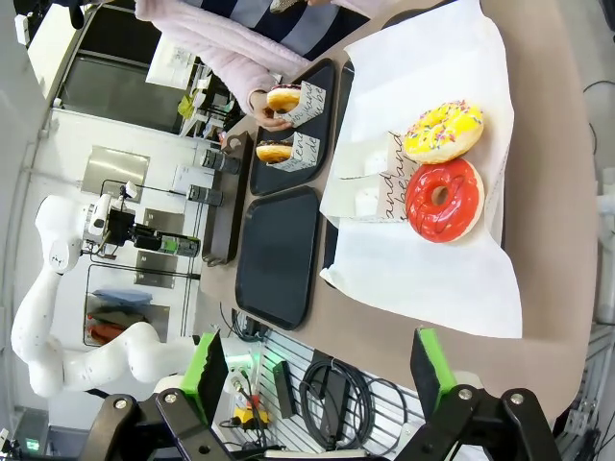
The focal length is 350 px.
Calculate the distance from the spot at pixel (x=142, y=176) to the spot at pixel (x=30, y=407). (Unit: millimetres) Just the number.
3319
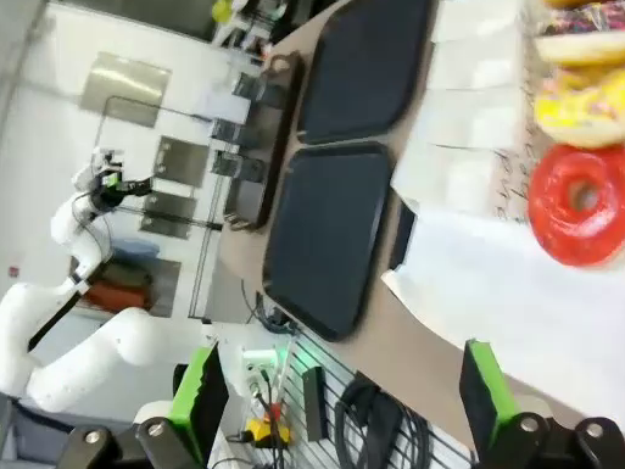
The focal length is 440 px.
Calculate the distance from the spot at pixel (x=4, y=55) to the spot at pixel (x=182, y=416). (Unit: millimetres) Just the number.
3863
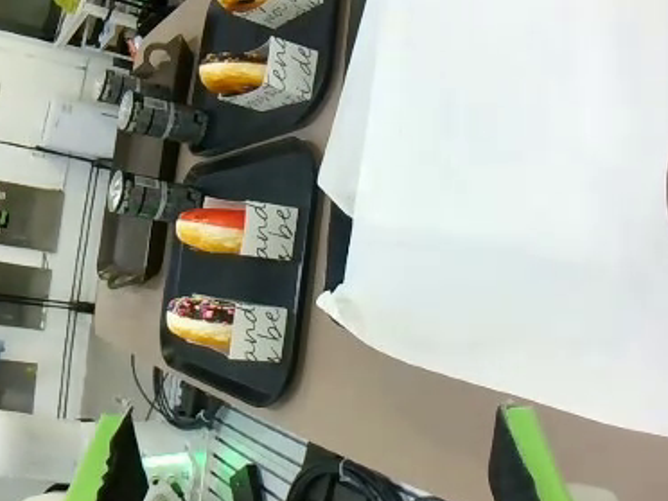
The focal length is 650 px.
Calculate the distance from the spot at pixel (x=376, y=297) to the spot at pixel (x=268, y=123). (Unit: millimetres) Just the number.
297
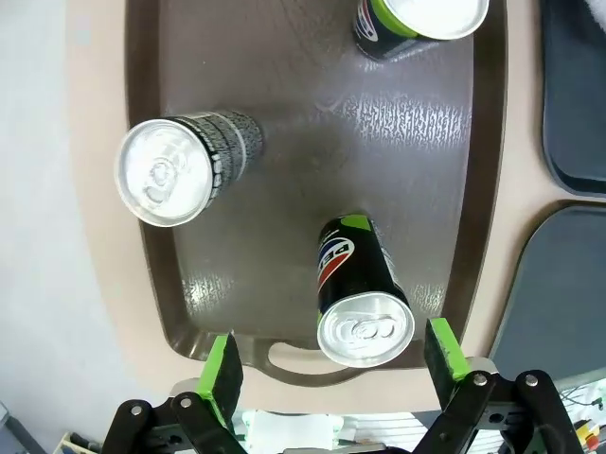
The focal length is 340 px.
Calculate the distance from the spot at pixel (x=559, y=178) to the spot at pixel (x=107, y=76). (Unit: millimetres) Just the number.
405
